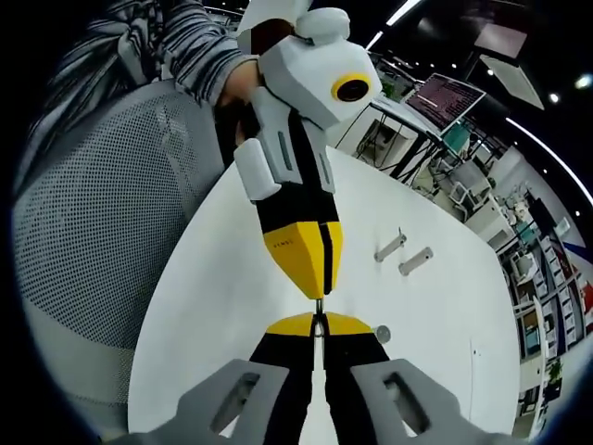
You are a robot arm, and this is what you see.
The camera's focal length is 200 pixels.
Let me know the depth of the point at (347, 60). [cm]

Estimated at 8.4 centimeters.

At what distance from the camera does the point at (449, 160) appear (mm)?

I'd say 2168 millimeters.

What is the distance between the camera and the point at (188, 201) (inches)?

That's 9.5 inches.

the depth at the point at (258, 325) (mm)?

That's 182 millimeters.

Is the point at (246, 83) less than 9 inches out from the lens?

Yes

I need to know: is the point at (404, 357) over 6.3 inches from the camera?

Yes

